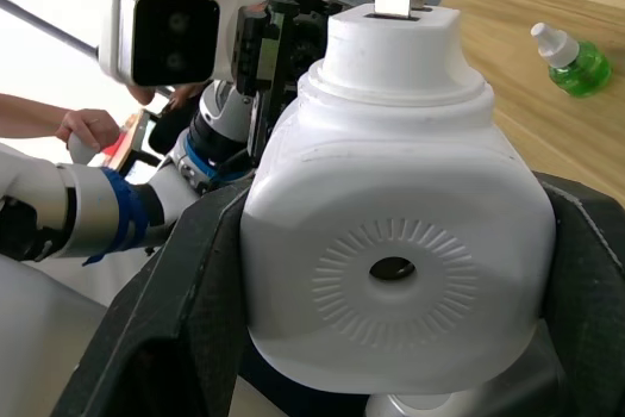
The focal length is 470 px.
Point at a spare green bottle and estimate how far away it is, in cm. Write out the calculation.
Position in the image: (574, 63)
Edges: (549, 76), (582, 42)
Apparent size = sqrt((582 - 549)^2 + (76 - 42)^2) = 47 px
Actual size: about 3.8 cm
Depth = focal length * actual size / apparent size = 470 * 3.8 / 47 = 38.0 cm
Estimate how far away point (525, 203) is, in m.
0.075
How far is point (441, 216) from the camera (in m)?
0.076
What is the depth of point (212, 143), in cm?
34.6
